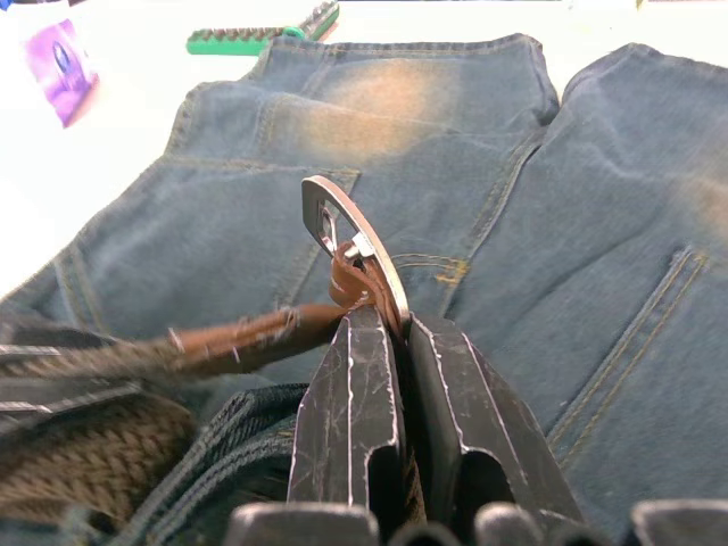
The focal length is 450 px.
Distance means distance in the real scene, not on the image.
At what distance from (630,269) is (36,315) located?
0.302m

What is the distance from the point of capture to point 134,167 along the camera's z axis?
0.336m

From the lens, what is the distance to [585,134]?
0.266 m

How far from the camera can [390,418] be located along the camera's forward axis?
0.183ft

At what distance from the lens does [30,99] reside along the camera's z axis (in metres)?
0.352

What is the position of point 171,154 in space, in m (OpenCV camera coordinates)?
(-0.144, -0.090, 0.328)

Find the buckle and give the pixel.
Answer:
(347, 239)

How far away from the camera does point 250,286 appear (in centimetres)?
23.4

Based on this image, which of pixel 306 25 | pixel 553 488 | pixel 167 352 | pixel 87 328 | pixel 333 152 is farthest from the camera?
pixel 306 25

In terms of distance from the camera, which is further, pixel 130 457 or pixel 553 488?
pixel 130 457

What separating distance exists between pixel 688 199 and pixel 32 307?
0.357 m

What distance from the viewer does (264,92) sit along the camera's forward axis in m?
0.344

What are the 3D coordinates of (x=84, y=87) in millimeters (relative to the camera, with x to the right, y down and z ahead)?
(-268, -179, 417)

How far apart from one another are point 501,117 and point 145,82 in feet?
1.166

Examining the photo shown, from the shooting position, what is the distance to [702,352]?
0.586 ft

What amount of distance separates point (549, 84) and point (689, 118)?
91 millimetres

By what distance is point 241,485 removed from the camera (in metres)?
0.078

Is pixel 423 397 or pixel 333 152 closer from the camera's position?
pixel 423 397
